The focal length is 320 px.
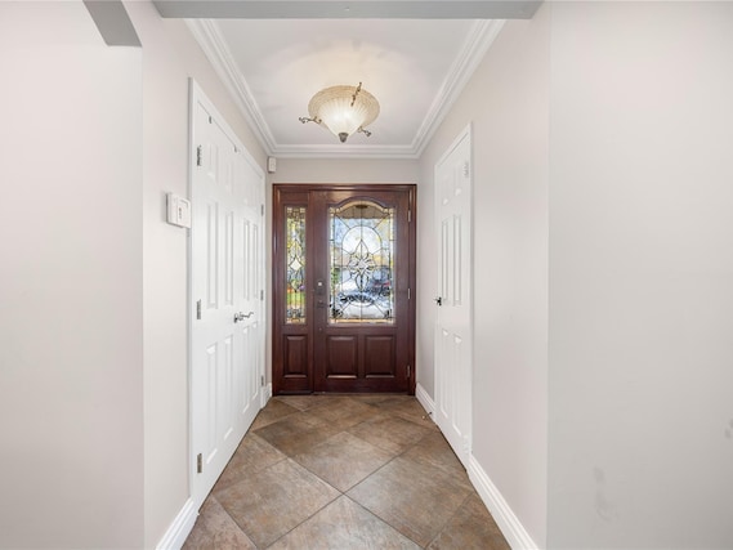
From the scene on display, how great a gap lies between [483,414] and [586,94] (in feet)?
5.08

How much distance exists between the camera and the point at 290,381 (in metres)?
3.19

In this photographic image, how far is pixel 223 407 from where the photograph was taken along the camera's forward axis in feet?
6.47

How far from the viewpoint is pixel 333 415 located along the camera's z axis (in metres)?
2.77

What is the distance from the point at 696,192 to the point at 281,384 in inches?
124

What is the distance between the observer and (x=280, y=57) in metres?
1.85

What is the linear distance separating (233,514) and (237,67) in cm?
250

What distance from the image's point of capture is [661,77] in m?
1.30

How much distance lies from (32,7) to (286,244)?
7.23ft

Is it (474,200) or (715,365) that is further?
(474,200)

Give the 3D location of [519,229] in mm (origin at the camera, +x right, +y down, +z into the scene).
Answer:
(663, -197, 1455)

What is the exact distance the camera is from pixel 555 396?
1255 mm

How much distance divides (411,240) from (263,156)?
162 cm

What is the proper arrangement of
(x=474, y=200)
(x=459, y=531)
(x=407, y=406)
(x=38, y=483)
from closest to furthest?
(x=38, y=483), (x=459, y=531), (x=474, y=200), (x=407, y=406)

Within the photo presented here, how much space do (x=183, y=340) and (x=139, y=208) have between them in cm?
64

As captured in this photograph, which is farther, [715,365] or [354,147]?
[354,147]

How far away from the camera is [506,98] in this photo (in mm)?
1559

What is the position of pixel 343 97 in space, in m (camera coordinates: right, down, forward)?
(-0.15, -1.09, 1.98)

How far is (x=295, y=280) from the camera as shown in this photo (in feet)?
10.5

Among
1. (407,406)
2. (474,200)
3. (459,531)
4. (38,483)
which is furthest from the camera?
(407,406)

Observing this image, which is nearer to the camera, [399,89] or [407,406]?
[399,89]

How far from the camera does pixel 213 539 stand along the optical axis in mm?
1461

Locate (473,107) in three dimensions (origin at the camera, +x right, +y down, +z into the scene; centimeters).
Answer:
(62, -99, 196)
